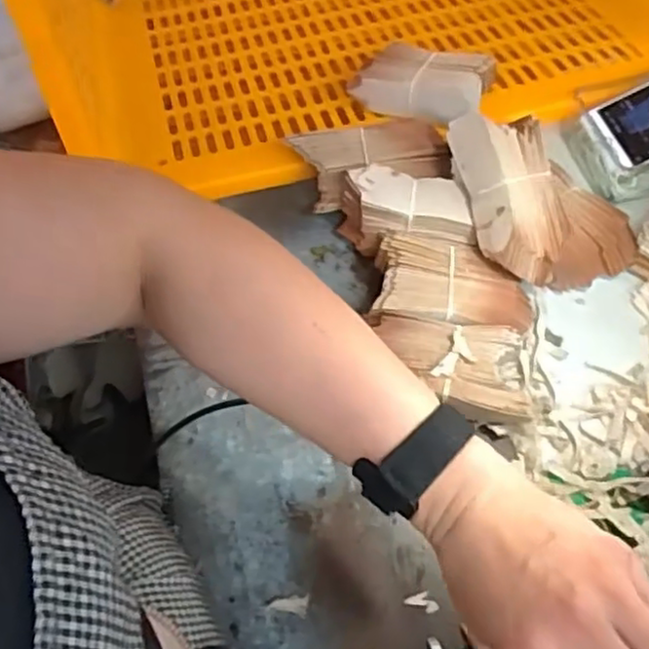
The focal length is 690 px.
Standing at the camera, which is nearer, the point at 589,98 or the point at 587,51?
the point at 589,98

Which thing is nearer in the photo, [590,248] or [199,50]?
[590,248]

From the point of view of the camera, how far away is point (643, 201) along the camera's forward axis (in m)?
0.611

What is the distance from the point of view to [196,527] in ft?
1.586

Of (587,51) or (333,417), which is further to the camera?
(587,51)

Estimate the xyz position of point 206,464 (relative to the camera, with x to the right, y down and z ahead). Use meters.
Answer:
(-0.086, 0.102, 0.505)

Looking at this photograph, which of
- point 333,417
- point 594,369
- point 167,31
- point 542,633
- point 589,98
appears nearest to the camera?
point 542,633

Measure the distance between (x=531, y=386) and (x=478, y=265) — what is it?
10.0 centimetres

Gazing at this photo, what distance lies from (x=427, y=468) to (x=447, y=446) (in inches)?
0.56

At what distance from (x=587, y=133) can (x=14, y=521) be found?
563 mm

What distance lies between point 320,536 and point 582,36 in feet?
1.829

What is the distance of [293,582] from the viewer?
1.525ft

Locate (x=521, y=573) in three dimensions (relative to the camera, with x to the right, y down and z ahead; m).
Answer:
(0.082, 0.103, 0.287)

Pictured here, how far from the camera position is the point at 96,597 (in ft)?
0.745

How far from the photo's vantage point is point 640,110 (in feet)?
1.986

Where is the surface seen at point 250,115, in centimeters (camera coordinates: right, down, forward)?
(-7.1, -20.2, 67.1)

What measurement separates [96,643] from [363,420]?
14.7 centimetres

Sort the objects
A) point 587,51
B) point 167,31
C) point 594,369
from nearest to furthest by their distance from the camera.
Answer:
point 594,369, point 587,51, point 167,31

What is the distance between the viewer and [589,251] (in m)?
0.546

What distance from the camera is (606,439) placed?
0.507 meters

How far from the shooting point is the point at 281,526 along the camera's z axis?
484mm

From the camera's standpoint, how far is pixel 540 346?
543 mm

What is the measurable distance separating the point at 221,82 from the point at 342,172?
8.62 inches
